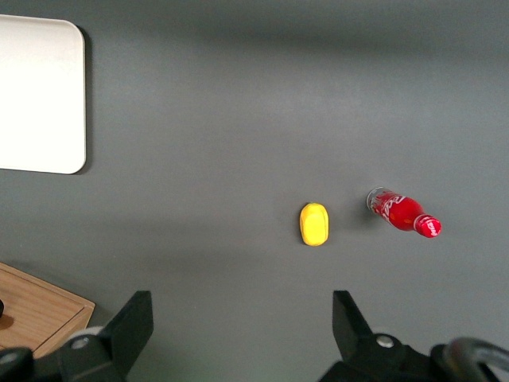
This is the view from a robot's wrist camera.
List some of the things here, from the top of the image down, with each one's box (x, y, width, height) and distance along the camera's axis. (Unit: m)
white tray: [0, 15, 86, 158]; 0.545 m
red soda bottle: [367, 187, 74, 51]; 0.444 m
yellow plastic object: [300, 203, 28, 43]; 0.537 m
wooden box: [0, 263, 95, 94]; 0.522 m

